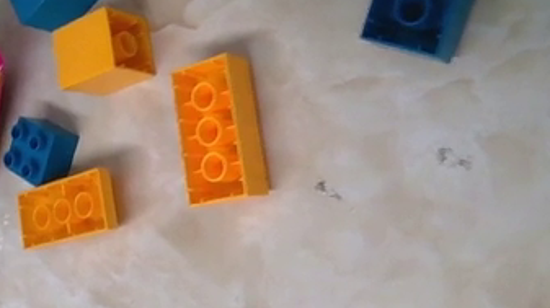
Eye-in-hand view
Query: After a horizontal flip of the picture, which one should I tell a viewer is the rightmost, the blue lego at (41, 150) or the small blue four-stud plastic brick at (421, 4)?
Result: The blue lego
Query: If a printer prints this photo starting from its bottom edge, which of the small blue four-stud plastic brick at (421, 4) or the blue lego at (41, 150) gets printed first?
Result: The blue lego
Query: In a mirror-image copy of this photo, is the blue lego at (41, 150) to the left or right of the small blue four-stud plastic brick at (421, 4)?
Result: Right
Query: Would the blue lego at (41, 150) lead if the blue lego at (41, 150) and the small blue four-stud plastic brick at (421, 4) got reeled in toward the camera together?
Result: No
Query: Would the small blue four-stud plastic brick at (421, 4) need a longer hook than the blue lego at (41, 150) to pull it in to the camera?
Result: No
